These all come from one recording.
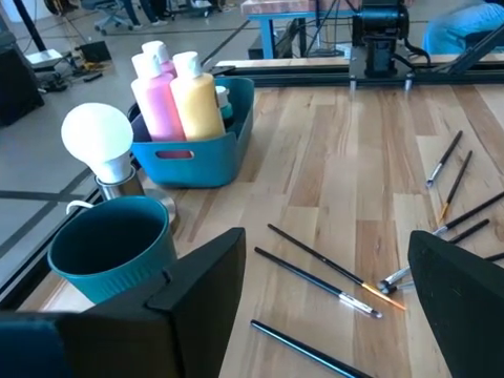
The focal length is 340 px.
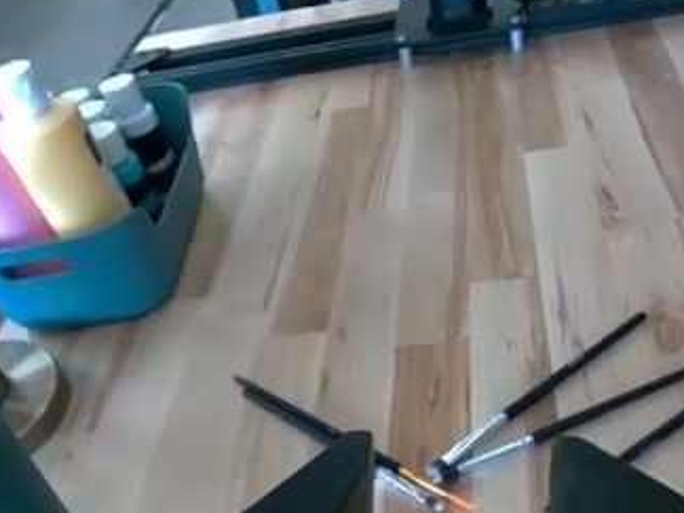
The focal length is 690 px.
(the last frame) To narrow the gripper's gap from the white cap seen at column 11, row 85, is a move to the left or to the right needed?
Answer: left
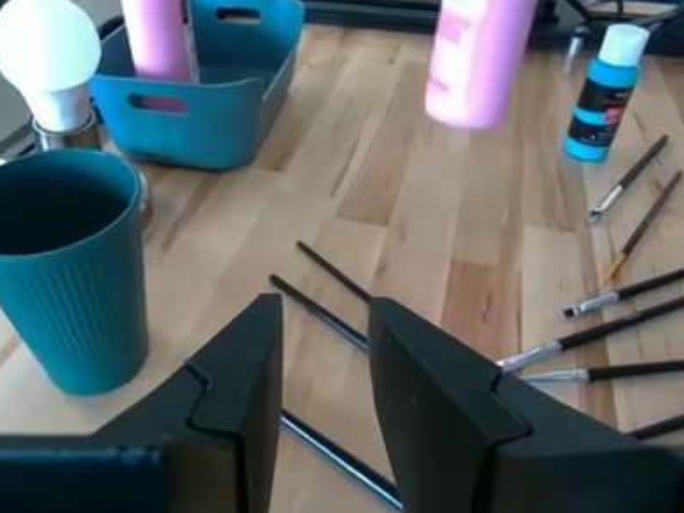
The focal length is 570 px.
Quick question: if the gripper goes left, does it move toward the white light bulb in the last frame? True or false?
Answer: True
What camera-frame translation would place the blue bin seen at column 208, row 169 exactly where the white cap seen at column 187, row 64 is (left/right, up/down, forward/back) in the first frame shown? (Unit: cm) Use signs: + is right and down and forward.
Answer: -0.9, -11.2, -5.2
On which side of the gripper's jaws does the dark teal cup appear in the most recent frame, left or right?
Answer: left
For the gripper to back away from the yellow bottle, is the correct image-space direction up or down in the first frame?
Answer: down
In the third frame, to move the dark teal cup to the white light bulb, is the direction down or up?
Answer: up
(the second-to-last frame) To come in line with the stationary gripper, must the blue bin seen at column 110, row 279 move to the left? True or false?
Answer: False
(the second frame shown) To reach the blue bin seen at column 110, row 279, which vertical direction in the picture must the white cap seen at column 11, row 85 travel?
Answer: down
